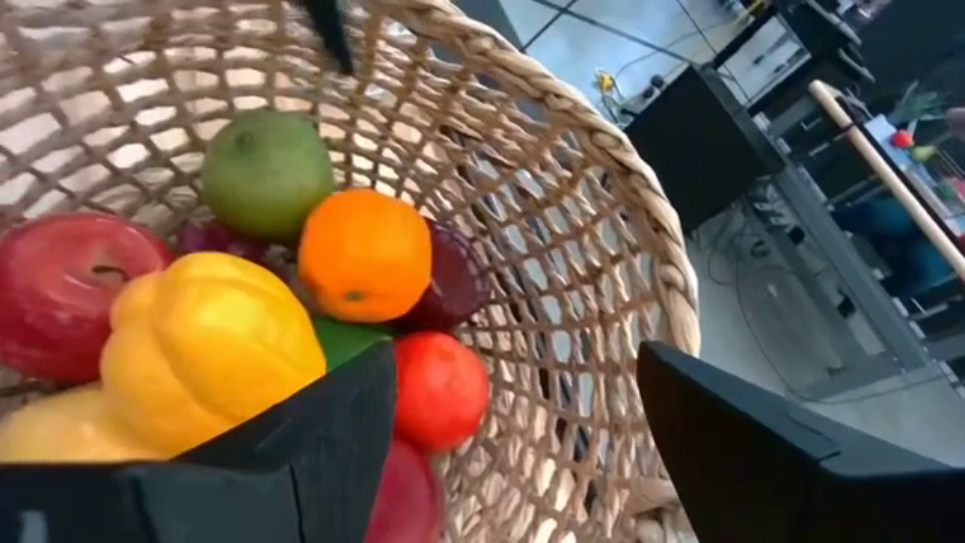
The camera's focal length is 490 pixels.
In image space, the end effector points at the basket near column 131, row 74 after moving up.
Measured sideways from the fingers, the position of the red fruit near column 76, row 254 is 0.183 meters to the left.
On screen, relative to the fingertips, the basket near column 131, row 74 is higher.
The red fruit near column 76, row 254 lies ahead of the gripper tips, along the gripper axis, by 0.100 meters.
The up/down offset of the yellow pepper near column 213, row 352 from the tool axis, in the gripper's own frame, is 0.036 meters down.
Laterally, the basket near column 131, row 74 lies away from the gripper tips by 0.178 meters to the left.
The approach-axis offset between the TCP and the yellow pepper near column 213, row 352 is 0.064 meters.
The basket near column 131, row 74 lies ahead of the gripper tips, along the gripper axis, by 0.156 meters.
